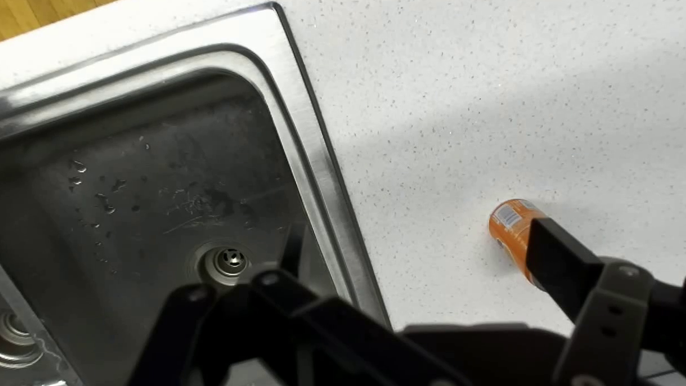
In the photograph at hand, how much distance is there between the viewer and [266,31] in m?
0.383

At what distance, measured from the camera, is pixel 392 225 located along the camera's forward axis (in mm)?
468

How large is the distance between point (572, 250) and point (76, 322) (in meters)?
0.663

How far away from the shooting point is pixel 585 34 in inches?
15.93

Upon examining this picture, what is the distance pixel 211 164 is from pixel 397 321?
0.316 metres

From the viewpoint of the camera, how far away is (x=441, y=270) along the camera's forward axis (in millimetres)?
490

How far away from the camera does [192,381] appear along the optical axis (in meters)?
0.082

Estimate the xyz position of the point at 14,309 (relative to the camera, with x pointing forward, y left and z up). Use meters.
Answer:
(0.521, 0.418, -0.149)

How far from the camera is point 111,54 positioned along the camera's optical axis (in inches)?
15.28

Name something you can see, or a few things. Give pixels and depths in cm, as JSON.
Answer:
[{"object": "orange can", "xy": [511, 231], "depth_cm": 42.4}]

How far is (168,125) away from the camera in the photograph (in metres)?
0.525

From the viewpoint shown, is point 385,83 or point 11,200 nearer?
point 385,83

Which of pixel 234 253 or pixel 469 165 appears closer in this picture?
pixel 469 165

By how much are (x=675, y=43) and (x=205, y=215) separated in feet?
1.893

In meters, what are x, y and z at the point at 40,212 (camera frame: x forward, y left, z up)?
(0.544, 0.401, -0.027)

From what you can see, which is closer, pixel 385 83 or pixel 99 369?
pixel 385 83

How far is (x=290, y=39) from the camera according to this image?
15.40 inches
